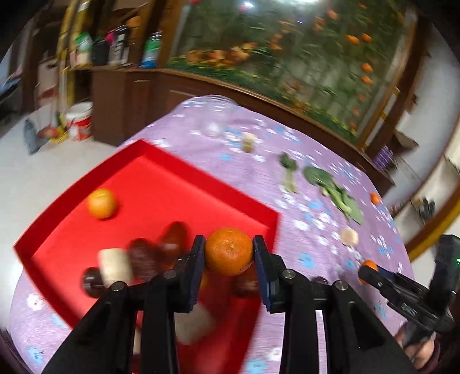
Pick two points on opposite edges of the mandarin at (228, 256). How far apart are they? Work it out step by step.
True size ≈ 3.1 cm
Opposite edges: (228, 227), (228, 276)
Size in pixels = 276 - 227 = 49 px
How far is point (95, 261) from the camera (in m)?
0.129
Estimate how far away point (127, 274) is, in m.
0.122
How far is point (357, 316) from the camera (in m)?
0.044
